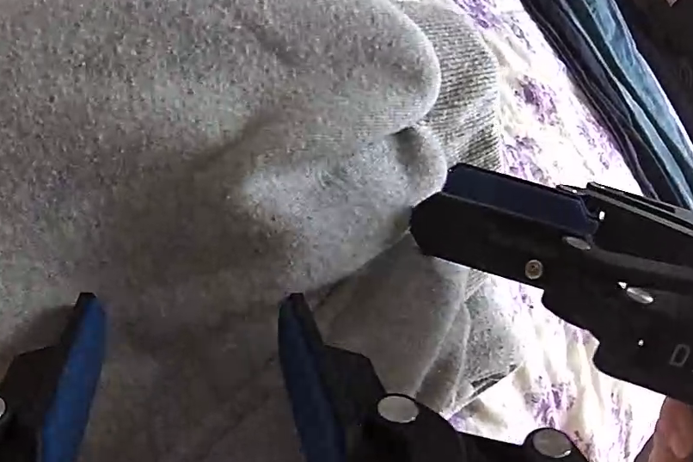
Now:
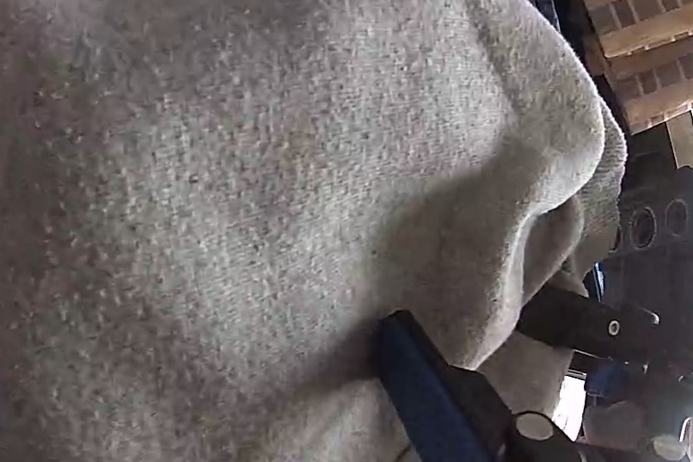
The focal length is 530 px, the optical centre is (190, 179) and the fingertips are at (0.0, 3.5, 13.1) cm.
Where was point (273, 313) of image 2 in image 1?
out of view
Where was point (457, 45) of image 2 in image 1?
[171, 18]
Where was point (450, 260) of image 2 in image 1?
[188, 222]
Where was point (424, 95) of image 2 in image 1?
[111, 82]
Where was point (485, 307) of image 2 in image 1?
[250, 259]
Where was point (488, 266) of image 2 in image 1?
[232, 223]
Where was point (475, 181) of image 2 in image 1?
[213, 144]
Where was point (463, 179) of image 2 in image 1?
[193, 145]
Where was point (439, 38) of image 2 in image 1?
[137, 20]
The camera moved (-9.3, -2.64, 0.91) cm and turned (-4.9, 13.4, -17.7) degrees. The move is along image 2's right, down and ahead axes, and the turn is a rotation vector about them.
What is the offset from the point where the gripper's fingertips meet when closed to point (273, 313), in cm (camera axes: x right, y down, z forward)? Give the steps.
In image 1: out of view, so can't triangulate
Estimated depth ~ 9.2 cm
Right of the camera = (x - centre x) * depth / focal length = (273 - 190) * 9.2 / 530 = 1.4 cm
Down from the camera = (y - centre y) * depth / focal length = (313 - 179) * 9.2 / 530 = 2.3 cm
Offset = (right, down, depth) - fingertips = (1.4, 2.3, 9.2) - (0.0, 3.5, 13.1) = (1.4, -1.2, -3.9) cm
Between the fingers? no
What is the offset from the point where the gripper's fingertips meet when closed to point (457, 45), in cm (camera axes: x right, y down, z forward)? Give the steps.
In image 1: (171, 18)
Lens distortion: too large to triangulate
Estimated depth ~ 11.9 cm
Right of the camera ~ 6.8 cm
Down from the camera ~ -3.4 cm
Offset = (right, down, depth) - fingertips = (6.8, -3.4, 11.9) - (0.0, 3.5, 13.1) = (6.8, -6.9, -1.2) cm
Between the fingers? no
